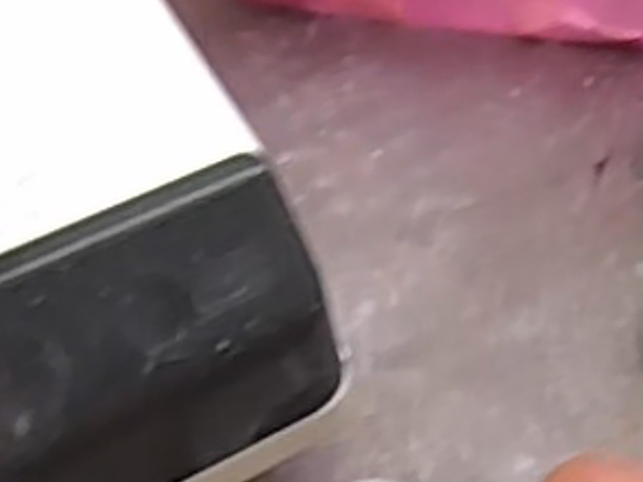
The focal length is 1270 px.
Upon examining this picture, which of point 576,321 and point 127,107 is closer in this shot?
point 127,107

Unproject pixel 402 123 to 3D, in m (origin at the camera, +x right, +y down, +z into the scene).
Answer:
(0.020, -0.029, 0.313)

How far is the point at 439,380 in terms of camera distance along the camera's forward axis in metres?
0.27

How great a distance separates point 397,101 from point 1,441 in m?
0.14

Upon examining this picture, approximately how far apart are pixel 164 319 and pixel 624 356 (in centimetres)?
10.1

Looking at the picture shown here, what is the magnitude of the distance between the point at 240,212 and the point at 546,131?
0.12 meters

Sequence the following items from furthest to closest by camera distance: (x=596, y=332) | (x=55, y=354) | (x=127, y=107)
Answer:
(x=596, y=332), (x=127, y=107), (x=55, y=354)

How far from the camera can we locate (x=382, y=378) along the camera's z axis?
267 millimetres

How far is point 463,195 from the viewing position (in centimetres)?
29.7

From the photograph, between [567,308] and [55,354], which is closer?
[55,354]

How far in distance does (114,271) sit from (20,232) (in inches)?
0.64

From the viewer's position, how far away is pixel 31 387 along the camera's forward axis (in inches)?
8.16

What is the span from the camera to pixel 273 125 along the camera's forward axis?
317mm

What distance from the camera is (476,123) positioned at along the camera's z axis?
311 millimetres

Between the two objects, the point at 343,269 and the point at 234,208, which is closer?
the point at 234,208

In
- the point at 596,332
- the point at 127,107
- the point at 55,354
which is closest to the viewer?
the point at 55,354

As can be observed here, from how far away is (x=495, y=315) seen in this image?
27.4 centimetres

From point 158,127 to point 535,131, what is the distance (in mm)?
112

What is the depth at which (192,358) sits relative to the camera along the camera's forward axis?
0.699ft

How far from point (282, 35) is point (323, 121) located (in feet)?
0.12

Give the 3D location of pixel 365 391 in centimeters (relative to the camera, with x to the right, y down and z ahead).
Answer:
(0.9, 3.1, 26.6)

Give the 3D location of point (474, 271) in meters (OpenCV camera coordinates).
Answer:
(0.034, 0.007, 0.282)

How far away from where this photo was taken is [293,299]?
8.50 inches
